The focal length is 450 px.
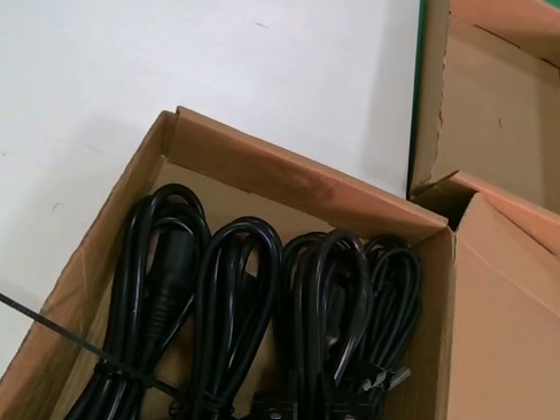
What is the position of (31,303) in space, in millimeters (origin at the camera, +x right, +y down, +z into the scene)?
(-130, 49, 233)

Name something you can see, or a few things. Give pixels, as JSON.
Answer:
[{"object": "long cable tie", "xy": [72, 337]}]

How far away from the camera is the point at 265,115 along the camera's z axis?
0.33 meters

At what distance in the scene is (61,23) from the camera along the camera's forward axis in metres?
0.30

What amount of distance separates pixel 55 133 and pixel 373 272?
210 millimetres

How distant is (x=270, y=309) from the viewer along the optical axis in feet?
0.81

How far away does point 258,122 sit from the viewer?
32.7cm

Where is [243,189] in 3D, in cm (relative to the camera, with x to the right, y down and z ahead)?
(-2.4, -1.3, 29.6)

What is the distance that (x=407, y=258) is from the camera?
28.1 cm

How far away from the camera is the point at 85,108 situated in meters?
0.28

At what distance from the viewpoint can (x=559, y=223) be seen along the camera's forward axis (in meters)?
0.33

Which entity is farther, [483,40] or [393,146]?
[483,40]

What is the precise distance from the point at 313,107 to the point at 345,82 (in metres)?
0.04

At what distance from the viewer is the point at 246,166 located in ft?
0.89

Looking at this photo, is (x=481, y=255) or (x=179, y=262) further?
(x=481, y=255)

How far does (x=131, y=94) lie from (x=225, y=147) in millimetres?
88

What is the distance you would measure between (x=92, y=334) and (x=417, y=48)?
1.191ft

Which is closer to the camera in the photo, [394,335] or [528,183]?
[394,335]
